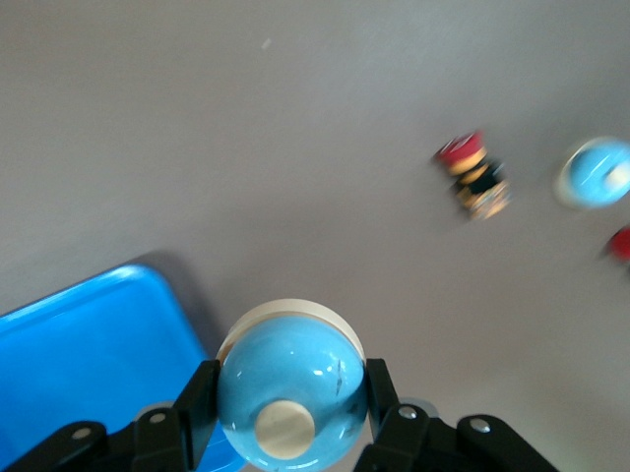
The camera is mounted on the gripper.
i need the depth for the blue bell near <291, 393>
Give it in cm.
12.4 centimeters or so.

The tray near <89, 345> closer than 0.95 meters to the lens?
Yes

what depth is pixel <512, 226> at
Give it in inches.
The camera is 15.6 inches from pixel <512, 226>.

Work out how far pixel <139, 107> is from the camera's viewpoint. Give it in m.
About 0.365 meters from the camera.

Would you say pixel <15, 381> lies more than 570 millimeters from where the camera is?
No

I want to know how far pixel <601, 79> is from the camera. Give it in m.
Approximately 0.365 meters.

